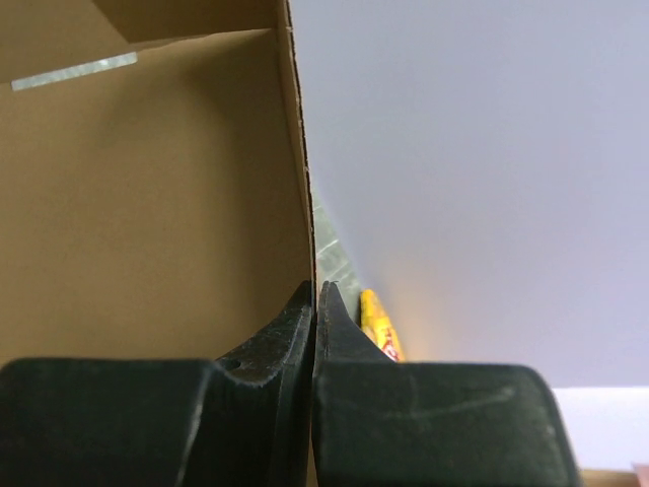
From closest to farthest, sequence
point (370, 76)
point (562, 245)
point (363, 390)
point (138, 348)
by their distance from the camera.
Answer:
point (363, 390)
point (138, 348)
point (370, 76)
point (562, 245)

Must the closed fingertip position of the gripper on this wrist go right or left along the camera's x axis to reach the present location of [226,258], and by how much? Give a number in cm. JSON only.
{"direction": "left", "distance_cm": 4.6}

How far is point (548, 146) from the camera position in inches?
20.27

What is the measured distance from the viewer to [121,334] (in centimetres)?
19.5

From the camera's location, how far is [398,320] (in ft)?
2.52

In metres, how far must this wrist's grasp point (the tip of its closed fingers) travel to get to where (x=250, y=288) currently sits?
0.05

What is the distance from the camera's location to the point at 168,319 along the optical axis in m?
0.20

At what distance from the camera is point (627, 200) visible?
1.698 feet

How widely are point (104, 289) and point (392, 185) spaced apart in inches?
18.98

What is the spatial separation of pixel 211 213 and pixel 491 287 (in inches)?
22.59

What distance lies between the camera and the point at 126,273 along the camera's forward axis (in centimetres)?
20.0

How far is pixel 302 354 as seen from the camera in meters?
0.08

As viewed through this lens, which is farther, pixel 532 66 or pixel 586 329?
pixel 586 329

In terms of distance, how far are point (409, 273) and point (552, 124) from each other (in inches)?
12.57

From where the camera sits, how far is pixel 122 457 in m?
0.03

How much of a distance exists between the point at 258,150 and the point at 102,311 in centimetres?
11.2

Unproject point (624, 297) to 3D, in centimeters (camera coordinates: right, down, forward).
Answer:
(43.9, 8.5, 59.3)

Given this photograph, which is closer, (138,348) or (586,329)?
(138,348)

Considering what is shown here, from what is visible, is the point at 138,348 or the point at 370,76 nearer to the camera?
the point at 138,348

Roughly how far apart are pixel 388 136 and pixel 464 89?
0.12 m

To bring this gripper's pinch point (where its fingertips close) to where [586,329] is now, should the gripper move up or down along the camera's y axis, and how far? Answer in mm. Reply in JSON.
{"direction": "down", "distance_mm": 124}

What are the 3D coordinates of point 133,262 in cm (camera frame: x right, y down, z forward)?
(-10.0, 1.0, 20.1)

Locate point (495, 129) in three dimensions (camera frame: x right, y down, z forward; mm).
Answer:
(216, -148, 526)

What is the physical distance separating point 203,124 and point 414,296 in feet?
1.94

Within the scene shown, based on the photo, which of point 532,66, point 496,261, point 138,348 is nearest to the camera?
point 138,348

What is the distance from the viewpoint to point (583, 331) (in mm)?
646

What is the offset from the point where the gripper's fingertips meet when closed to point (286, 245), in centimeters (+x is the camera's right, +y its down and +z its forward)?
(-1.6, -1.7, 3.8)
